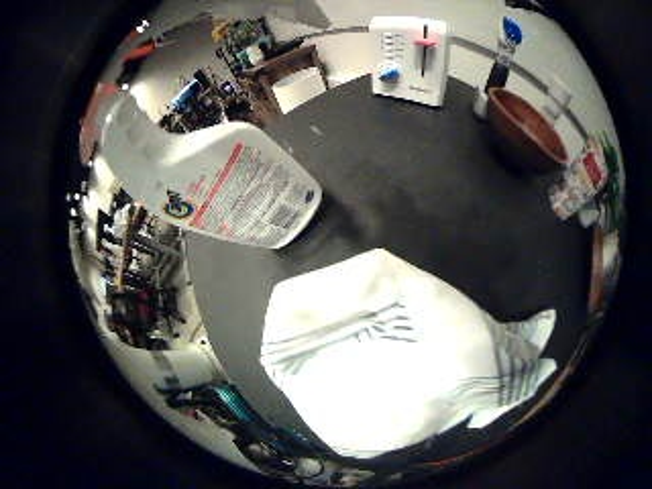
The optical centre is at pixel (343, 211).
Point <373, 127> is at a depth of 262 mm.
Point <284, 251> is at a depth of 188 mm.
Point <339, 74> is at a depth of 814 mm.
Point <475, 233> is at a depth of 155 mm.
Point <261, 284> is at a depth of 173 mm.
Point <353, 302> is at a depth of 136 mm.
